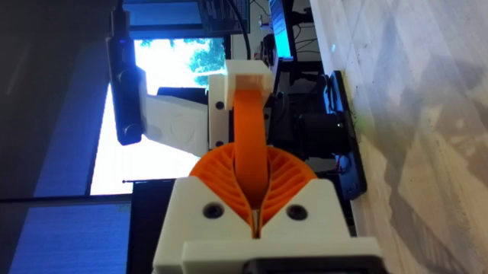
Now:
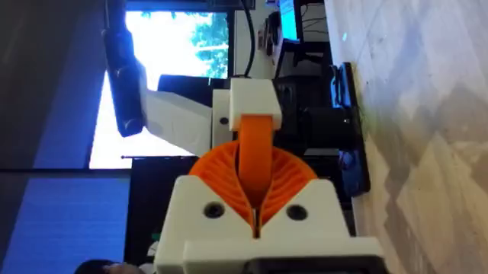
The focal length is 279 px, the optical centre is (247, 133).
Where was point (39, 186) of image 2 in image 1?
[39, 215]
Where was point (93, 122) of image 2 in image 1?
[94, 148]
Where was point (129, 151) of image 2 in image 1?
[130, 174]
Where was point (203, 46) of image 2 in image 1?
[202, 72]
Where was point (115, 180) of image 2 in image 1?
[116, 205]
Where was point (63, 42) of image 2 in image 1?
[65, 71]
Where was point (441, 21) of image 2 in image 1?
[416, 21]
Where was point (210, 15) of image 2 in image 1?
[208, 42]
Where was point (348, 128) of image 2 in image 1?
[341, 132]
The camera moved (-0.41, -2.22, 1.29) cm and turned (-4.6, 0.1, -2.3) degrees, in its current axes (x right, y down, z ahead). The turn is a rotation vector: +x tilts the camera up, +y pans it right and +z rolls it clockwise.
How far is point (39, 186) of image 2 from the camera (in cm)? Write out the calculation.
Match in image 1: (39, 215)
Lens distortion: small
With the camera's turn undone = (39, 215) rotated by (4.6, -0.1, 2.3) degrees = (40, 183)
Disparity in y = 183 − 186 = -3 px, too small to triangulate
Estimated depth ≈ 277.9 cm
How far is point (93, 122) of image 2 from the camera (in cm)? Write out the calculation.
Match in image 1: (94, 148)
Lens distortion: small
With the camera's turn undone = (94, 148) rotated by (4.6, -0.1, 2.3) degrees = (93, 119)
Disparity in y = 119 − 122 = -3 px, too small to triangulate
Estimated depth ≈ 298.2 cm
